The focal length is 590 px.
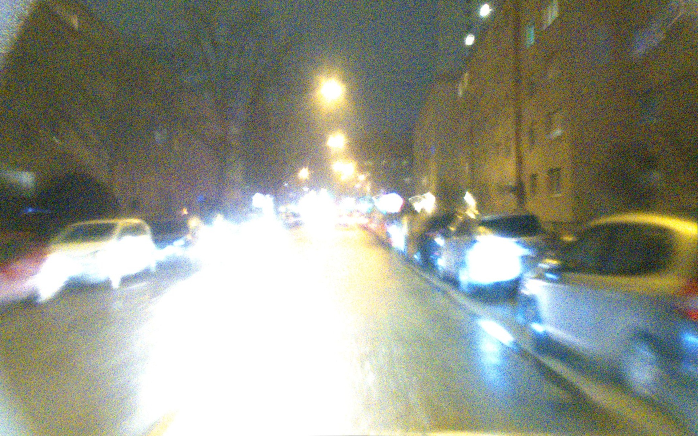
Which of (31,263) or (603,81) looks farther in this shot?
(603,81)

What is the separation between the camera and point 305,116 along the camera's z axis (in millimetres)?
51327

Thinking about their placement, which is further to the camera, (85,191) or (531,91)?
(531,91)

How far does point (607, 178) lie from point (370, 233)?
77.3 feet

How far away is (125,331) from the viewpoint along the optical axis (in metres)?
7.44

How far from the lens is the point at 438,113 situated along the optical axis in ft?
212

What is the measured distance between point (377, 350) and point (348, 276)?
805cm

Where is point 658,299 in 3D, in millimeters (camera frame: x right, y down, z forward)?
(2272, 605, 4384)

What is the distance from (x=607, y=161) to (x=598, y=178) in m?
0.84

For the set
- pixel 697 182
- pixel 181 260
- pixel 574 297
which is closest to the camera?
pixel 574 297

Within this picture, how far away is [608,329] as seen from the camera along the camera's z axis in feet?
16.7

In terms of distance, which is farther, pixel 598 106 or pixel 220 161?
pixel 220 161

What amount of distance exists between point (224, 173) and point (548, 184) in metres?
28.7

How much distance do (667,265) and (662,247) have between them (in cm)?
20

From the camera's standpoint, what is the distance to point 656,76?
2418 centimetres

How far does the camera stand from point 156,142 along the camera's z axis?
82.8 ft

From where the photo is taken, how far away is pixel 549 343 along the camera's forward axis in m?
6.75

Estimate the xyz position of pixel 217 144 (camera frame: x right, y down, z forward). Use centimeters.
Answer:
(-1072, -521, 4577)

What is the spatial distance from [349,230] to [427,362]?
156 feet

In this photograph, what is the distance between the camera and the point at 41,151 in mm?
35999

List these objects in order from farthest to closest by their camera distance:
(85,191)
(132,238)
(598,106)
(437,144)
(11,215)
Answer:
(437,144), (85,191), (598,106), (11,215), (132,238)

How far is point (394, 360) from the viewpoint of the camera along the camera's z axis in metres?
6.41

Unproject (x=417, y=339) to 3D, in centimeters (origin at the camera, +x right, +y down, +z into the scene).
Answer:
(80, 151, 743)
